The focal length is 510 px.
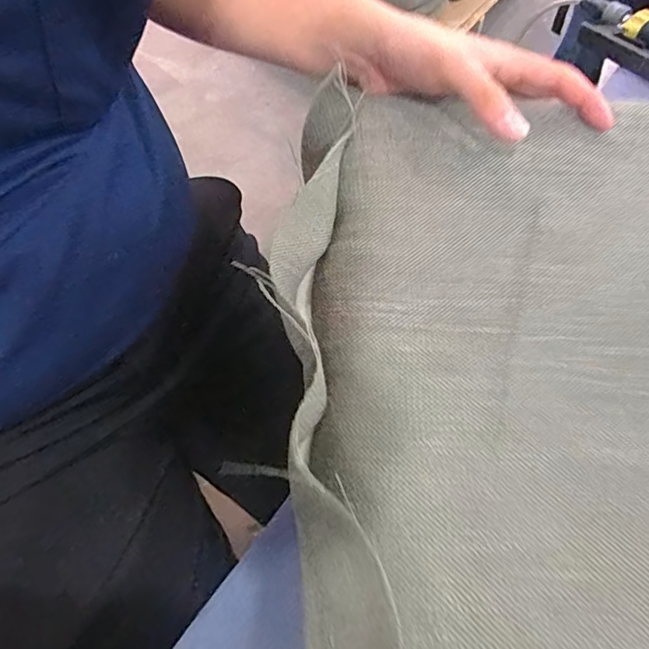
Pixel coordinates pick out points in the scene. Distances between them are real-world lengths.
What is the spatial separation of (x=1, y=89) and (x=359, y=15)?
24.7 cm

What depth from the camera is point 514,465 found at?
0.268 meters

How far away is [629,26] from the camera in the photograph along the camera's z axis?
64.7 cm

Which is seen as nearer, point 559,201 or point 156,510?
point 559,201

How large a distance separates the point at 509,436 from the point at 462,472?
0.102 feet

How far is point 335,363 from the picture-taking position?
29.8 cm

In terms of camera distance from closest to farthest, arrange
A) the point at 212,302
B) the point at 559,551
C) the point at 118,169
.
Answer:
the point at 559,551
the point at 118,169
the point at 212,302

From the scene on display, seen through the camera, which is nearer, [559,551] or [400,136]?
[559,551]

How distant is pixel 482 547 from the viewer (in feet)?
0.837

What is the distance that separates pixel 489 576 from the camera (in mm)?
250

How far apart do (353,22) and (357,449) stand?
30.3cm

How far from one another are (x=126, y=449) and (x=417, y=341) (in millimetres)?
268

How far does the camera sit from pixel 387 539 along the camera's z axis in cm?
25.8

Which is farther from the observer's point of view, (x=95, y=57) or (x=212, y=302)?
(x=212, y=302)

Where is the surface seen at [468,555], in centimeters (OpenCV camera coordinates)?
(6.8, 10.5, 25.4)

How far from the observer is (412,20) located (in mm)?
336

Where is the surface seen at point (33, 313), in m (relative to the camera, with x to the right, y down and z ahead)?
(-0.169, -0.009, 0.309)

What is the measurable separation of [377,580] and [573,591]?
0.091 metres

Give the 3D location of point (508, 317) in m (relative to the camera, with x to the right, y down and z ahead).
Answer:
(0.108, -0.006, 0.297)

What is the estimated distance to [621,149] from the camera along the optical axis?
34.8 centimetres

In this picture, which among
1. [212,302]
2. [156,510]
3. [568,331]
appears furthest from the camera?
[212,302]

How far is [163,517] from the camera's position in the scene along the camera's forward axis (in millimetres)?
439

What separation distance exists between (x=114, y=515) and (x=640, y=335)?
0.388 meters
